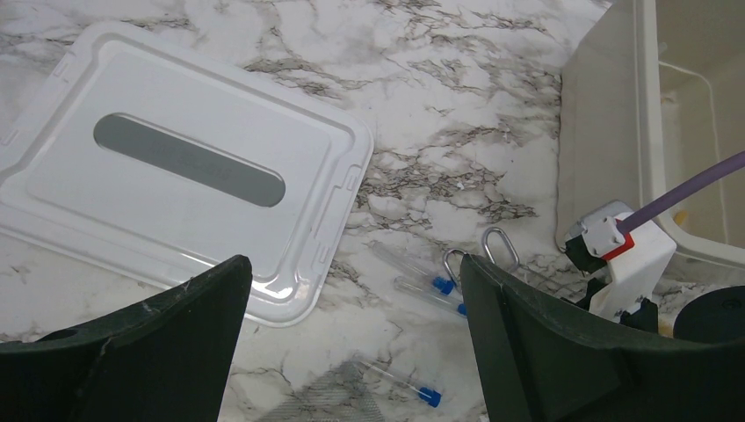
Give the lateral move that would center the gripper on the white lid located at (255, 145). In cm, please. left by 10.3
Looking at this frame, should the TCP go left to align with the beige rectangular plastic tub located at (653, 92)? no
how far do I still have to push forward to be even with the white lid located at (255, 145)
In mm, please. 195
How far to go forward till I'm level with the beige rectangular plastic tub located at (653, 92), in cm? 17.5
